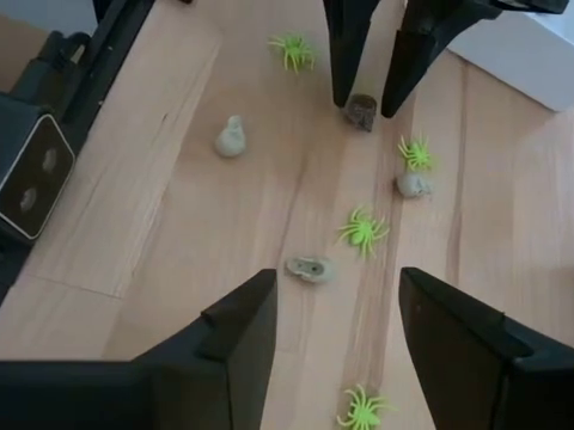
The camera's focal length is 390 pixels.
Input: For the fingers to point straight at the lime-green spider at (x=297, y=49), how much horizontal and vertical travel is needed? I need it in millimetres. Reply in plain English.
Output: About 12 mm to the left and 69 mm up.
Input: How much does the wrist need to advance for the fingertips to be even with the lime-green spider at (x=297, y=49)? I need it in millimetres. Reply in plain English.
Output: About 184 mm.
